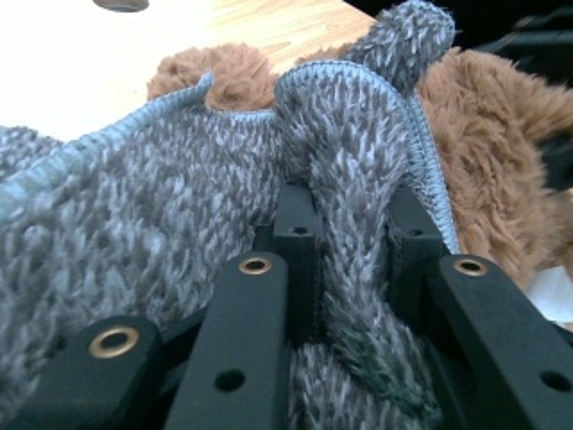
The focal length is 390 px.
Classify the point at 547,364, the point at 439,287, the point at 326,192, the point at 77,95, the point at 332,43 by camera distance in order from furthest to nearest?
the point at 332,43
the point at 77,95
the point at 326,192
the point at 439,287
the point at 547,364

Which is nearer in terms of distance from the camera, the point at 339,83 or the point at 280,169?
the point at 339,83

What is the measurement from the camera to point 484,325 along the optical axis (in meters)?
0.058

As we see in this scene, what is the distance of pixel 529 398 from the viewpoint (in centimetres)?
4.5

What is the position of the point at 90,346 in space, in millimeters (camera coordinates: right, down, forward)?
(-30, 20, 62)

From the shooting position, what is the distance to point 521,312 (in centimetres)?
6.1

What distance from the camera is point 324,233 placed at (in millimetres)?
91

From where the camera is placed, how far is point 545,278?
0.244 metres

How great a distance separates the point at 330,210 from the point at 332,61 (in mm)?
44

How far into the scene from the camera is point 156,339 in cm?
6.4

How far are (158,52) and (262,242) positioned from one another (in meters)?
0.299

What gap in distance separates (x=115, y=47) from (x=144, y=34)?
0.109 feet

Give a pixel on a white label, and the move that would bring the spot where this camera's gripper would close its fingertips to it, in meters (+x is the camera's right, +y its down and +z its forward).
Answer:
(555, 296), offset (0.155, 0.045, 0.124)

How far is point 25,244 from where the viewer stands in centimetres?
9.7

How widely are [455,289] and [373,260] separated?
22mm

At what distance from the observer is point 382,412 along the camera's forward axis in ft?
0.249

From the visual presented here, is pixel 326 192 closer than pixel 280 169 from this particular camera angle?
Yes

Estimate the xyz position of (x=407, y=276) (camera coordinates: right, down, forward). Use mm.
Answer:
(26, 13, 82)

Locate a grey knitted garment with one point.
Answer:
(117, 206)
